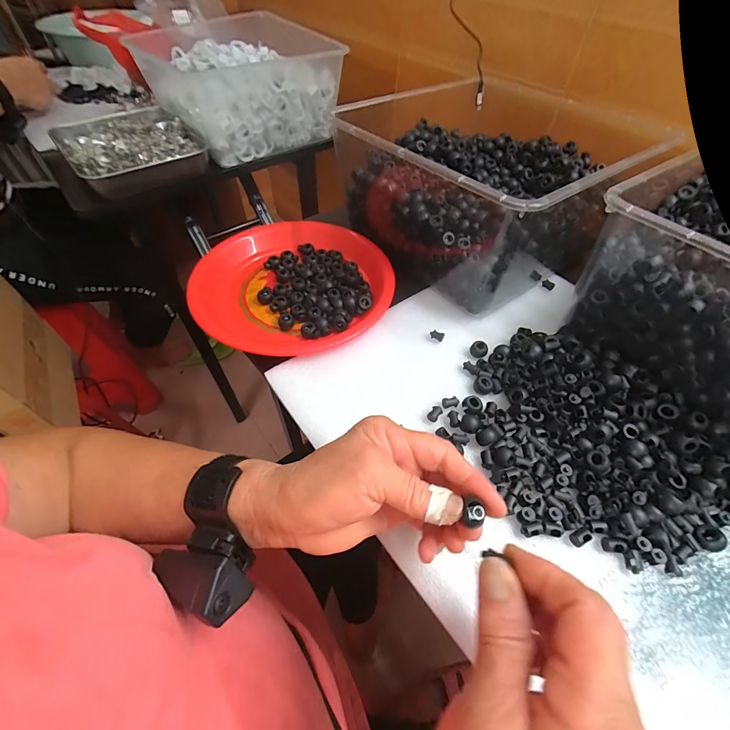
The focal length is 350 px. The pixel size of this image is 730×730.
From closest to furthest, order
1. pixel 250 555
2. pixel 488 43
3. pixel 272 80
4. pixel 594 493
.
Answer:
pixel 250 555 < pixel 594 493 < pixel 272 80 < pixel 488 43

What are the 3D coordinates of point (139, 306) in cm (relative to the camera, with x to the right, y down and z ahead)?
(-56.4, -14.6, 87.9)

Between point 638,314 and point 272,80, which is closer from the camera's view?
point 638,314

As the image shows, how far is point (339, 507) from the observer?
0.657 feet

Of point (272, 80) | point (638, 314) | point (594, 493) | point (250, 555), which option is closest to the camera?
point (250, 555)

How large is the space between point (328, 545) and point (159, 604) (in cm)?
10.1

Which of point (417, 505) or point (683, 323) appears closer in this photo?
point (417, 505)

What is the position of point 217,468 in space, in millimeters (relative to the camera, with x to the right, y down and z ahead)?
(-101, 71, 241)

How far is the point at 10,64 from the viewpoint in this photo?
2.114 feet

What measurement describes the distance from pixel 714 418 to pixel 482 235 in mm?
265

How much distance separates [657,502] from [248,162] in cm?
74.2

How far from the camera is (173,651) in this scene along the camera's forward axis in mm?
193

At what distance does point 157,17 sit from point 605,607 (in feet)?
3.66

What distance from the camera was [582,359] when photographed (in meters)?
0.31

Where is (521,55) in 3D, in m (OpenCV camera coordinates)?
(0.356, -0.703, 0.800)

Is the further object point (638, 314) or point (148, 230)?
point (148, 230)

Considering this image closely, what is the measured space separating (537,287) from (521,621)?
0.38 m

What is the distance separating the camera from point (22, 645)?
151 mm

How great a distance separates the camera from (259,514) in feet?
0.71

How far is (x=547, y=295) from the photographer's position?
1.426ft

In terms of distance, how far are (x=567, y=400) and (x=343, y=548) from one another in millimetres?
227

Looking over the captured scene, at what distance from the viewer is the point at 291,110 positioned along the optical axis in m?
0.63

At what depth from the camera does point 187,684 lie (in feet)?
0.62
